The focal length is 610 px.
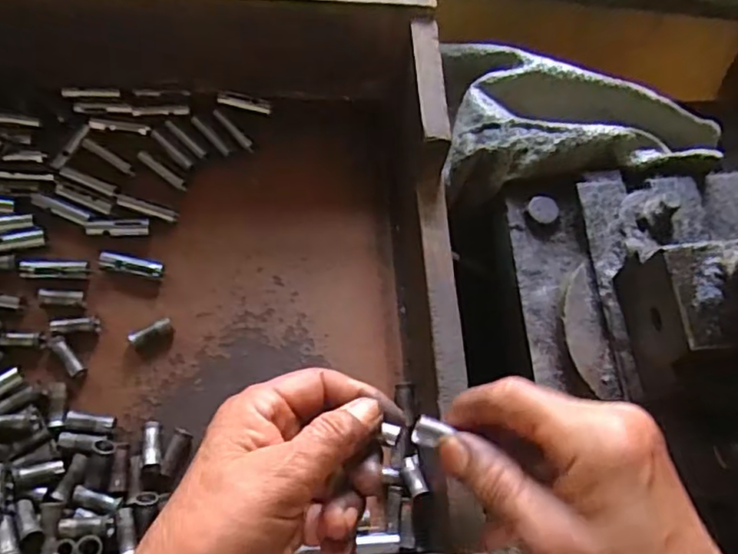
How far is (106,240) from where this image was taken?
370 mm

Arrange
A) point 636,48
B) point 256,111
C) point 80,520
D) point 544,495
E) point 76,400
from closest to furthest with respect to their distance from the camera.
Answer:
point 544,495
point 80,520
point 76,400
point 256,111
point 636,48

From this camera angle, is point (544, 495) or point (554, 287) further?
point (554, 287)

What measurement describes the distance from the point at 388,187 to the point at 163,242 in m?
0.151

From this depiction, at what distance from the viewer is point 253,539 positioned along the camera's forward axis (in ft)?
0.727

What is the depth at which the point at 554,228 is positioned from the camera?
0.382 meters

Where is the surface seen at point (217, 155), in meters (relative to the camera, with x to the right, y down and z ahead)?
(-0.100, -0.080, 0.403)

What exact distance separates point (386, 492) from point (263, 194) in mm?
202

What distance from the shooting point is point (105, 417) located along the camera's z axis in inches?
13.15

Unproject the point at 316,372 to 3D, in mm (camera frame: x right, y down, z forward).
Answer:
(-24, 44, 282)

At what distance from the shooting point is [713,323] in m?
0.281

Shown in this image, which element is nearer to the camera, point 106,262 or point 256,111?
point 106,262

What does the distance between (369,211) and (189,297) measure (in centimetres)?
12.9

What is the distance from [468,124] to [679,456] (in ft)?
0.765

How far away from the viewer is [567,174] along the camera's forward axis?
38.8 cm

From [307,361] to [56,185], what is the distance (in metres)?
0.189

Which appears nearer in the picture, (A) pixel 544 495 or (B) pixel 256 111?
(A) pixel 544 495

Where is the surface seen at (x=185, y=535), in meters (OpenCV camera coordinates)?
(-0.066, 0.093, 0.218)

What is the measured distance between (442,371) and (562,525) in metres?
0.113

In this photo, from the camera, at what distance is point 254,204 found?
1.311ft

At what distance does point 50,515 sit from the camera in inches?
11.98

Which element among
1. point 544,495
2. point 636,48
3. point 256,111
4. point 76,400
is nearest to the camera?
point 544,495

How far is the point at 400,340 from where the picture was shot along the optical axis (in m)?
0.382
